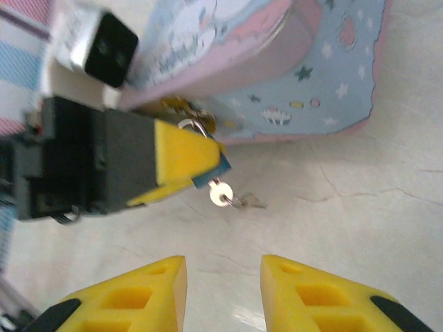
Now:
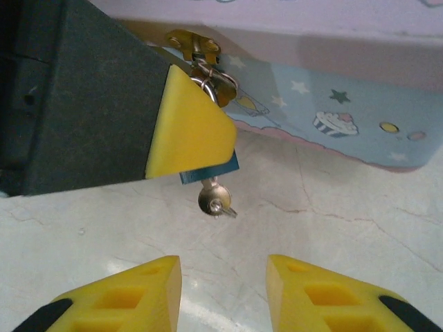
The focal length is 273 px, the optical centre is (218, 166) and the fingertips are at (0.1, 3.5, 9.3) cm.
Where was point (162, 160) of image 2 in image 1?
[164, 173]
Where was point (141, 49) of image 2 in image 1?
[139, 120]
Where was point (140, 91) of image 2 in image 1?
[145, 143]
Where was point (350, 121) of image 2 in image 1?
[277, 110]
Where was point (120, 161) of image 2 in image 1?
[144, 181]
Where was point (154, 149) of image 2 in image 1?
[158, 169]
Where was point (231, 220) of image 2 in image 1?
[274, 221]
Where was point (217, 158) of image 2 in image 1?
[207, 164]
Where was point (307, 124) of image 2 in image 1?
[266, 123]
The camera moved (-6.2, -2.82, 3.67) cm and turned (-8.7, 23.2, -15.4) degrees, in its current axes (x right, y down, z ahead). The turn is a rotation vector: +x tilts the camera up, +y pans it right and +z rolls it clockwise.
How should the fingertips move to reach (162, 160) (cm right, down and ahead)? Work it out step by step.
Match in image 1: (164, 173)
Lens distortion: small
With the camera's turn undone = (164, 173) rotated by (8.7, -23.2, 15.4) degrees = (37, 94)
Parallax in x = 37 - 162 = -125 px
Pixels from centre = 37 - 218 = -181 px
Depth = (focal length * move right - pixels from centre * move ahead) / parallax = (273 * (-6.2) - (-181) * 3.67) / (-125) = (-1692.6 - (-664.27)) / (-125) = -1028.33 / (-125) = 8.2 cm
Right of the camera = (x - centre x) * depth / focal length = (162 - 218) * 8.2 / 273 = -1.7 cm
Down from the camera = (y - centre y) * depth / focal length = (160 - 166) * 8.2 / 273 = -0.2 cm
Offset = (right, down, depth) - fingertips = (-1.7, -0.2, 8.2) - (0.1, 3.5, 9.3) = (-1.8, -3.7, -1.1) cm
Is that point where the fingertips would close? no
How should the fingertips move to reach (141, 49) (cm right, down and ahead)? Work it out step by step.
Match in image 1: (139, 120)
Lens distortion: small
With the camera's turn undone = (139, 120) rotated by (8.7, -23.2, 15.4) degrees = (15, 16)
Parallax in x = 15 - 141 = -126 px
Pixels from centre = 15 - 218 = -203 px
Depth = (focal length * move right - pixels from centre * move ahead) / parallax = (273 * (-6.2) - (-203) * 3.67) / (-126) = (-1692.6 - (-745.01)) / (-126) = -947.59 / (-126) = 7.5 cm
Right of the camera = (x - centre x) * depth / focal length = (141 - 218) * 7.5 / 273 = -2.1 cm
Down from the camera = (y - centre y) * depth / focal length = (49 - 166) * 7.5 / 273 = -3.2 cm
Offset = (right, down, depth) - fingertips = (-2.1, -3.2, 7.5) - (0.1, 3.5, 9.3) = (-2.2, -6.7, -1.8) cm
Is that point where the fingertips would close? no
